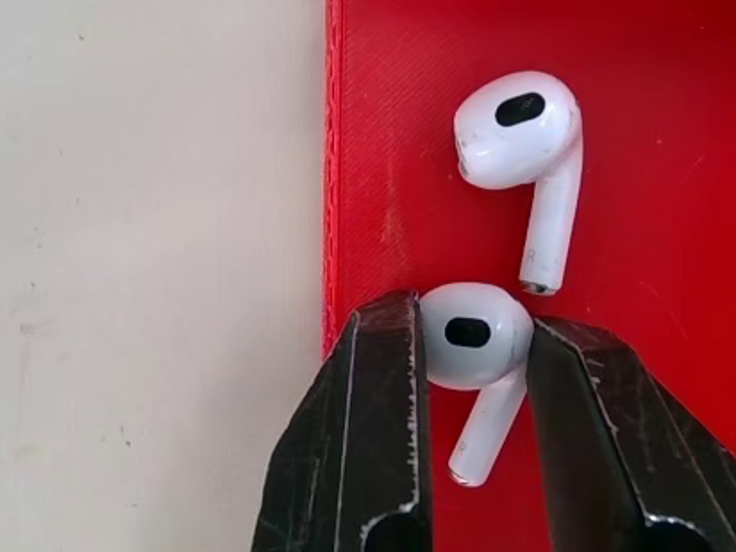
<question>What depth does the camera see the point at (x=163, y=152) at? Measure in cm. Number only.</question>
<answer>10.2</answer>
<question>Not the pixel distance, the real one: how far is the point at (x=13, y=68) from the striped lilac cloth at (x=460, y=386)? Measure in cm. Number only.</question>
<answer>not in the image</answer>
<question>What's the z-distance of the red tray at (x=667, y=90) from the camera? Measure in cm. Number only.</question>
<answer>10.1</answer>
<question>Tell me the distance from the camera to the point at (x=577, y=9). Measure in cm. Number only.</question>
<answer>9.9</answer>
